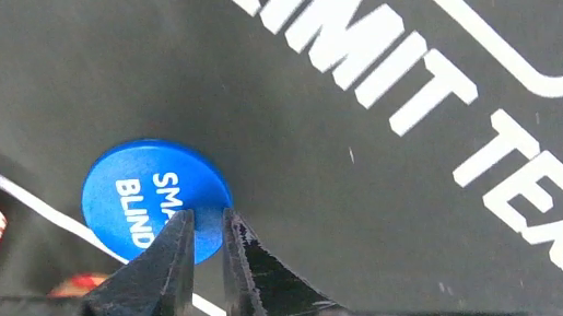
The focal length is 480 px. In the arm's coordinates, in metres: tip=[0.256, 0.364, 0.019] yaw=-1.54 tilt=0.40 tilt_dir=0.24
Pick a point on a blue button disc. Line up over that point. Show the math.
Blue button disc: pixel (153, 179)
Where the gripper would land: (207, 236)
Error right in the image ≈ -0.016 m
Error up in the image ≈ 0.021 m
Image right, in the arm's axes = (cos(yaw), sin(yaw)) = (cos(-1.54), sin(-1.54)) = (0.031, -1.000)
Image up, in the arm's axes = (-sin(yaw), cos(yaw)) = (1.000, 0.031)
Move = error right * image right + error up * image up = -0.016 * (0.031, -1.000) + 0.021 * (1.000, 0.031) = (0.021, 0.017) m
Goal = tip + move = (0.256, 0.364) + (0.021, 0.017) = (0.277, 0.381) m
Distance to move = sqrt(0.021^2 + 0.017^2) = 0.027 m
Lined up before the move (within 0.02 m)? 0.027 >= 0.02, so no
